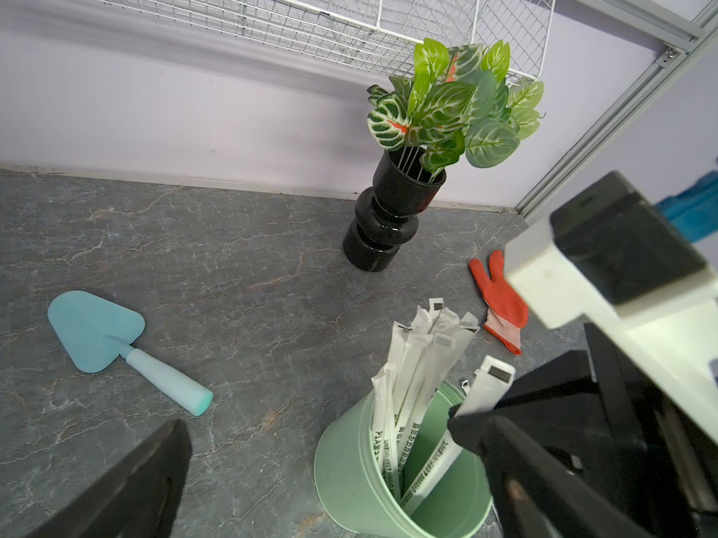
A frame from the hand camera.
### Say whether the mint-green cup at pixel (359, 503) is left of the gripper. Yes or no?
no

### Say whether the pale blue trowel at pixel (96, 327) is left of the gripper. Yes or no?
yes

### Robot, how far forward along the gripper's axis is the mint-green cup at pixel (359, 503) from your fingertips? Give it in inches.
Approx. 2.8 inches.

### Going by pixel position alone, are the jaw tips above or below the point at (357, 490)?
Above.

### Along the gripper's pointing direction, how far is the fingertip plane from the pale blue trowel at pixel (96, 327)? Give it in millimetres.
Roughly 209 millimetres.

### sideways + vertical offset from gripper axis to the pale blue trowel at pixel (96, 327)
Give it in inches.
10.2 inches to the left; 4.8 inches down.

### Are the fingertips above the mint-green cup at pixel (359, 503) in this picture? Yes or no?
Yes.

